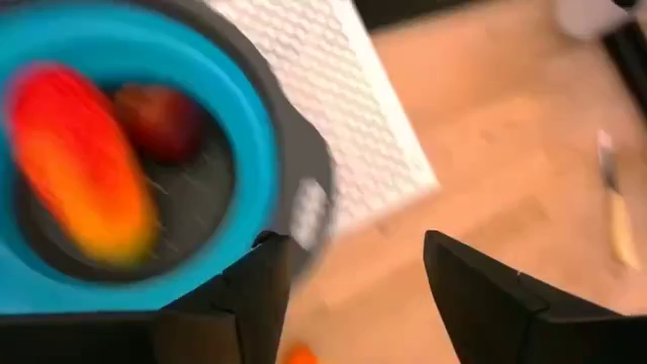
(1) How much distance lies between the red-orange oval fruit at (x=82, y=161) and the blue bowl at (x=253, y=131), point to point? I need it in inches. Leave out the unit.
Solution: 3.7
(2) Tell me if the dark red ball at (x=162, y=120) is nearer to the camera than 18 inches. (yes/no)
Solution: Yes.
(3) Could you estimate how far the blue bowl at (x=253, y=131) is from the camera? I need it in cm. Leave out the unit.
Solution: 20.0
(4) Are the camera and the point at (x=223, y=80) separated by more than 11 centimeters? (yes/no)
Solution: Yes.
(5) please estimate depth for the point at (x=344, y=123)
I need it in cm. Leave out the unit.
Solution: 27.3
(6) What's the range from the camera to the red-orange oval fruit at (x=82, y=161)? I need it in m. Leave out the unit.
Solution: 0.176
